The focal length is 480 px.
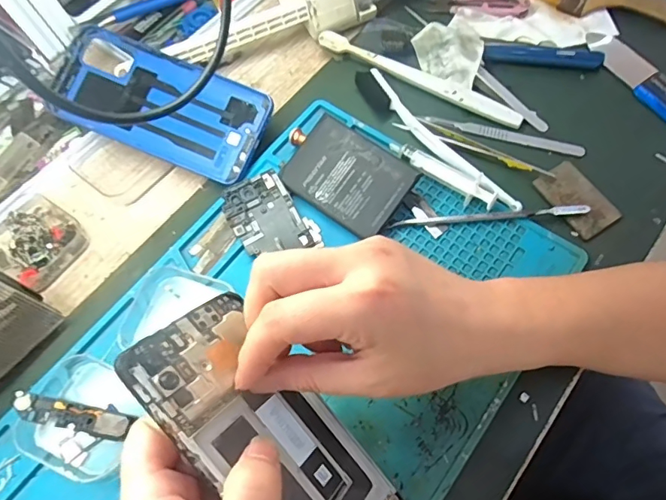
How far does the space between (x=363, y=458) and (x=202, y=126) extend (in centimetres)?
27.5

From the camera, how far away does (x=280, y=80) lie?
441 mm

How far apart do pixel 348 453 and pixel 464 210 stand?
19.2cm

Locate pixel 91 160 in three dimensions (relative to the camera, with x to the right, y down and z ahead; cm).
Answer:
(-18.8, -6.9, 42.1)

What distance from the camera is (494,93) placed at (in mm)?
393

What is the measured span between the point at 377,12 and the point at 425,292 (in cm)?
33.3

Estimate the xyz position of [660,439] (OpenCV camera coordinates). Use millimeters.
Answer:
(367, 213, 482)

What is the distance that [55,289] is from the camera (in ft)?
1.231

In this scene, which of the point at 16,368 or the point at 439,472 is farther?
the point at 16,368

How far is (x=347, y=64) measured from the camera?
0.430 m

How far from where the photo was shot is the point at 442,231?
34.8 centimetres

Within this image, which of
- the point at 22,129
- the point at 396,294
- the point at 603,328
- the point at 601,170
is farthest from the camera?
the point at 22,129

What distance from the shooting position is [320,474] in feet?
0.809

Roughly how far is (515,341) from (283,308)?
117 mm

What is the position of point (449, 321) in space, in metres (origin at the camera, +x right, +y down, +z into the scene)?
(0.056, 0.034, 0.221)

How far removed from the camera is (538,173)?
13.90 inches

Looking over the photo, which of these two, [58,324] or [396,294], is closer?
[396,294]

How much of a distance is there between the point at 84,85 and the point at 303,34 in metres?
0.184

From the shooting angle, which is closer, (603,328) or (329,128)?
(603,328)

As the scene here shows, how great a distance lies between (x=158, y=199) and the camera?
1.308 ft

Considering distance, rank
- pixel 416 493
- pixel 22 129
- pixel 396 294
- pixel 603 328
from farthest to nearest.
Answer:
1. pixel 22 129
2. pixel 416 493
3. pixel 603 328
4. pixel 396 294

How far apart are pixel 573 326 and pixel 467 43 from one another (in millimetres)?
271

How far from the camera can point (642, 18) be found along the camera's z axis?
1.357 feet
